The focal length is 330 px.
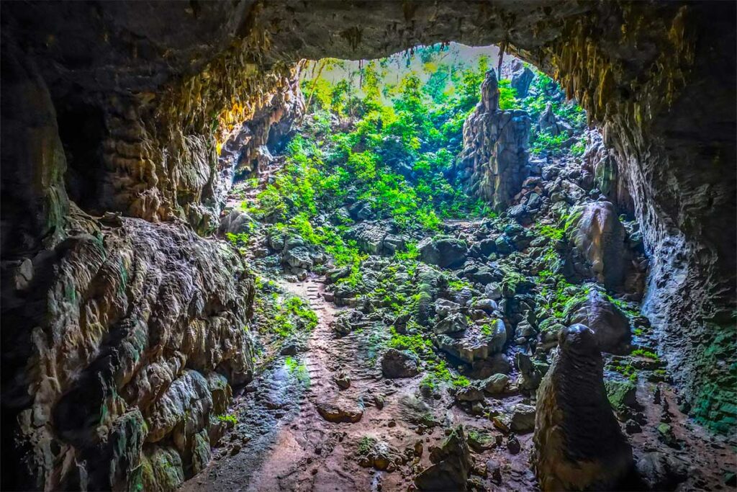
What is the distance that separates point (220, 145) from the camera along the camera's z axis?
32.5ft

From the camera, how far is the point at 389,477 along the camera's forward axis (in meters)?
5.89

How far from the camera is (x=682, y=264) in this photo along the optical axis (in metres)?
7.96

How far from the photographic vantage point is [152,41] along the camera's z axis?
5.43 m

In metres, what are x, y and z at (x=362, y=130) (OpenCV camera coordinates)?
(-0.44, -8.32, 23.66)

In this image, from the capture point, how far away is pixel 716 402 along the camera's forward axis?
6.46m

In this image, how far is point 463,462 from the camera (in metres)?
5.64

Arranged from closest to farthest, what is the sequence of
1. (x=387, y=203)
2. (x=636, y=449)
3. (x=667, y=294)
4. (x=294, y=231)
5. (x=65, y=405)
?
(x=65, y=405), (x=636, y=449), (x=667, y=294), (x=294, y=231), (x=387, y=203)

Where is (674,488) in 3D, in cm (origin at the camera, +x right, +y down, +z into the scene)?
(453, 359, 486)

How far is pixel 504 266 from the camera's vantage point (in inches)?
550

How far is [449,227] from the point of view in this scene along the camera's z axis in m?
17.9

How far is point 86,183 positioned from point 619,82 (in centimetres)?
1049

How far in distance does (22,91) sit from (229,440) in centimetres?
632

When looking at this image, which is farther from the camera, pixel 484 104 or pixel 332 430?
pixel 484 104

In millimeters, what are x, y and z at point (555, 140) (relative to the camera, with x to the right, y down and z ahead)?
(10794, -6049, 18859)

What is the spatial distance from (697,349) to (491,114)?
51.1 ft

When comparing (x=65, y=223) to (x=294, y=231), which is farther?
(x=294, y=231)

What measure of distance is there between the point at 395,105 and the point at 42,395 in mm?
26467

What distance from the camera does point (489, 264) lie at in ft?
47.6

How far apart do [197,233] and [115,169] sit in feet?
8.49

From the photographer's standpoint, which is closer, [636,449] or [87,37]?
[87,37]

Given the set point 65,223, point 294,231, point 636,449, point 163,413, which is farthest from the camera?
point 294,231

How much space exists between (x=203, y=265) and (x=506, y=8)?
8.06m
